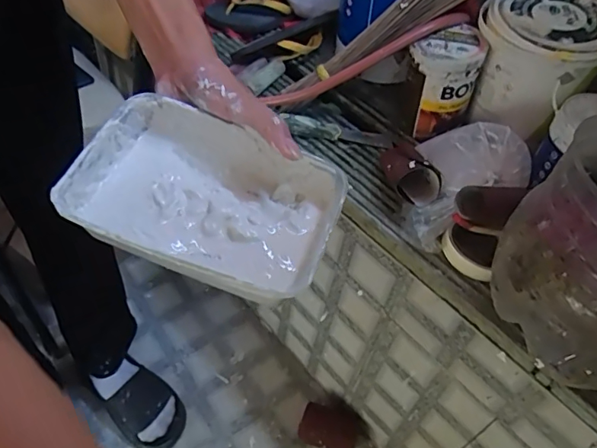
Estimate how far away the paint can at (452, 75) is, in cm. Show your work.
Opposite edges: (448, 27), (444, 131)
Actual size ≈ 15.8 cm
Size in pixels = √((448 - 444)² + (131 - 27)²) = 104 px
Focal length ≈ 480 px
Depth = focal length × actual size / size in pixels = 480 × 15.8 / 104 = 72.9 cm
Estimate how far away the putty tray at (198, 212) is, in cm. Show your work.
Opposite edges: (80, 152), (323, 253)
Actual size ≈ 17.7 cm
Size in pixels = √((323 - 80)² + (253 - 152)²) = 263 px
Depth = focal length × actual size / size in pixels = 480 × 17.7 / 263 = 32.3 cm
